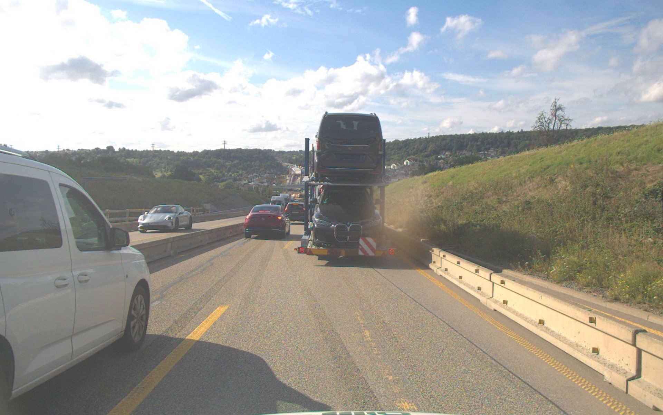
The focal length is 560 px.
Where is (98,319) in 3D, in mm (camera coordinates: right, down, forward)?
(-1959, 902, 4591)

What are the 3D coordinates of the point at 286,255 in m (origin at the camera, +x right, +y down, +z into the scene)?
(-1.53, 1.48, 16.79)

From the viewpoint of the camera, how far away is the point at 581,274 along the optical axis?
10405 mm

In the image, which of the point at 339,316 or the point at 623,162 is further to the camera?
the point at 623,162

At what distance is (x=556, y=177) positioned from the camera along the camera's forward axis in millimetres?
29803

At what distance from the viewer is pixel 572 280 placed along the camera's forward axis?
414 inches

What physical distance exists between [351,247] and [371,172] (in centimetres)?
223

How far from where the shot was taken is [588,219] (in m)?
18.7

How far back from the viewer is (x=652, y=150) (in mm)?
27001

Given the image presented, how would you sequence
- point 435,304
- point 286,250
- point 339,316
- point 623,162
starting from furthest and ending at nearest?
point 623,162, point 286,250, point 435,304, point 339,316

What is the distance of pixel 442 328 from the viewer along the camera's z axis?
22.5ft

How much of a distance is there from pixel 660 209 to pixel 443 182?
47.1 metres

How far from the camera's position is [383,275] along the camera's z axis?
40.0ft

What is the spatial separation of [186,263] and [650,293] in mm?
10444

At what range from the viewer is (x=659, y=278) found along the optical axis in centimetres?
834

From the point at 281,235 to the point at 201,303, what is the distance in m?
15.9

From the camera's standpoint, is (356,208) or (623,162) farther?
(623,162)

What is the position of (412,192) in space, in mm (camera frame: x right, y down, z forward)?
(10373, -1543, 76876)

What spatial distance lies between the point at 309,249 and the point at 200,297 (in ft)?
16.1

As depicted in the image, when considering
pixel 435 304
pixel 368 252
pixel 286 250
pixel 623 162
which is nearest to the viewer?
pixel 435 304

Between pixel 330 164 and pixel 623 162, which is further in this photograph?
pixel 623 162

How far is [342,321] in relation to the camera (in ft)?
24.5

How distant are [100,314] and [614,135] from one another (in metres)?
36.9
